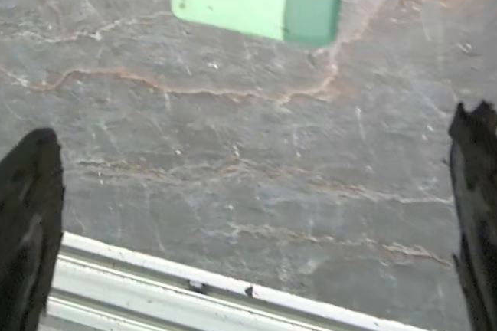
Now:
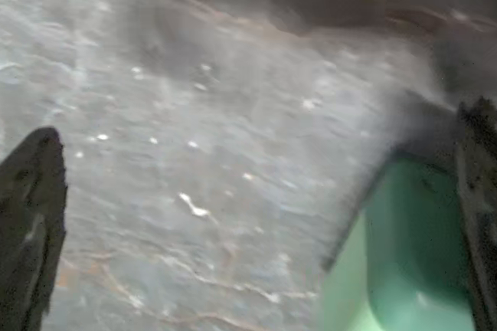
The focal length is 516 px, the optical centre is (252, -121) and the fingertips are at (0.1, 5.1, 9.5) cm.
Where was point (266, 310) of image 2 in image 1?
[99, 49]
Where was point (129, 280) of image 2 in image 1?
[10, 63]
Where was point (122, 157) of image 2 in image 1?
out of view
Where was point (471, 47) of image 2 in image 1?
out of view
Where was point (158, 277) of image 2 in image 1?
[25, 52]
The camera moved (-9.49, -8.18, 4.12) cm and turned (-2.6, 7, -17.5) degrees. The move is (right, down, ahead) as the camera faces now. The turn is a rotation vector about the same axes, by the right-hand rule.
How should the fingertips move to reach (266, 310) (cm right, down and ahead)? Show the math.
Same point in image 1: (99, 49)
Lens distortion: small
Without the rotation = (99, 49) rotated by (2.6, -7, 17.5) degrees = (-12, -34)
Parallax in y = -34 - 310 = -344 px
Pixels from centre = -34 - (-121) = 87 px
Depth = (focal length * move down - pixels from centre * move ahead) / parallax = (516 * (-8.18) - 87 * 4.12) / (-344) = (-4220.88 - 358.44) / (-344) = -4579.32 / (-344) = 13.3 cm
Right of the camera ~ 0.4 cm
Down from the camera ~ 10.4 cm
Offset = (right, down, depth) - fingertips = (0.4, 10.4, 13.3) - (0.1, 5.1, 9.5) = (0.3, 5.3, 3.8) cm
If I closed now, would that point be between the fingertips? no
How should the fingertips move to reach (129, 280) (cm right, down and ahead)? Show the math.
Same point in image 1: (10, 63)
Lens distortion: small
Without the rotation = (10, 63) rotated by (2.6, -7, 17.5) degrees = (-112, -46)
Parallax in y = -46 - 280 = -326 px
Pixels from centre = -46 - (-121) = 75 px
Depth = (focal length * move down - pixels from centre * move ahead) / parallax = (516 * (-8.18) - 75 * 4.12) / (-326) = (-4220.88 - 309) / (-326) = -4529.88 / (-326) = 13.9 cm
Right of the camera ~ -3.3 cm
Down from the camera ~ 10.1 cm
Offset = (right, down, depth) - fingertips = (-3.3, 10.1, 13.9) - (0.1, 5.1, 9.5) = (-3.4, 5.0, 4.4) cm
If I closed now, would that point be between the fingertips? no
